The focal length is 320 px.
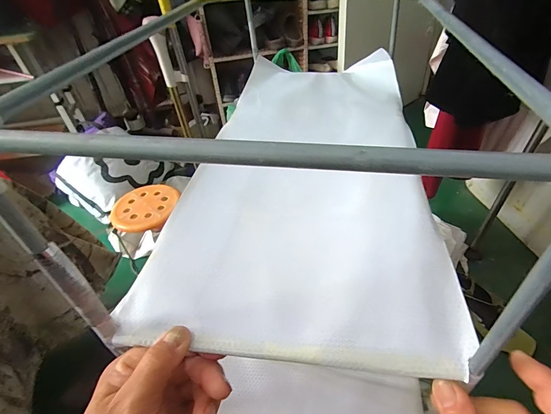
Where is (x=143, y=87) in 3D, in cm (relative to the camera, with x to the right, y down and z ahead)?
(-61.4, -56.7, 157.8)

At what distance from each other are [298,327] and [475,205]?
149.1 centimetres

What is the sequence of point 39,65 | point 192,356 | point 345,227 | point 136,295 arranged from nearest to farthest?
point 192,356, point 136,295, point 345,227, point 39,65

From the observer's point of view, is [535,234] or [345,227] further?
[535,234]

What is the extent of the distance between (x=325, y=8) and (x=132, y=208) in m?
1.32

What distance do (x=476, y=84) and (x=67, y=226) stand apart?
1186 mm

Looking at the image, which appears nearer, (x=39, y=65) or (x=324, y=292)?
(x=324, y=292)

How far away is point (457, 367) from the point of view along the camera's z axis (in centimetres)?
20.6

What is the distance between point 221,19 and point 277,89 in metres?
1.18

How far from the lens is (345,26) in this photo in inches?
58.12

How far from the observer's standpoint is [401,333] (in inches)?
8.88

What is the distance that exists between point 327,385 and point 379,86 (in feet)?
1.74

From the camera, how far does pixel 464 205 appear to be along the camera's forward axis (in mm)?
1442

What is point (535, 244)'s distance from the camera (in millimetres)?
1085

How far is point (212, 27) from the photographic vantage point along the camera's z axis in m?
1.54

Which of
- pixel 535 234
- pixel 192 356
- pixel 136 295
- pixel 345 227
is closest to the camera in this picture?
pixel 192 356

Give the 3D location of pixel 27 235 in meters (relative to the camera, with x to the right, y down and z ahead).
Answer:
(-0.137, 0.016, 0.193)

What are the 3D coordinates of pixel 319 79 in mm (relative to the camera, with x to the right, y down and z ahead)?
(91, -256, 633)

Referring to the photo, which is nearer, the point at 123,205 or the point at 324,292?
the point at 324,292

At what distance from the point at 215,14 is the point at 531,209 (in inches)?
62.42

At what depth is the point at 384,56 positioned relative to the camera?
0.59 meters

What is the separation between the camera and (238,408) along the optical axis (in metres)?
0.36

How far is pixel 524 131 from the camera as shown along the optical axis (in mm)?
949
